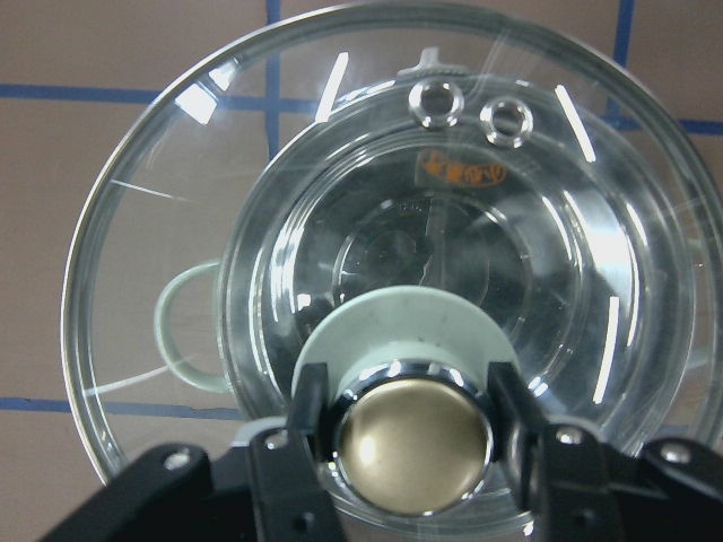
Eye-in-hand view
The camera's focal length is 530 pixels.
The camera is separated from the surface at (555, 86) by 193 mm.
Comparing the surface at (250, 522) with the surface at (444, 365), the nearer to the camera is the surface at (250, 522).
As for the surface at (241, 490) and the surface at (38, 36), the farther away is the surface at (38, 36).
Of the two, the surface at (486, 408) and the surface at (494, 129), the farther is the surface at (494, 129).
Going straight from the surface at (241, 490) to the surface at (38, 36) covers 392 mm.
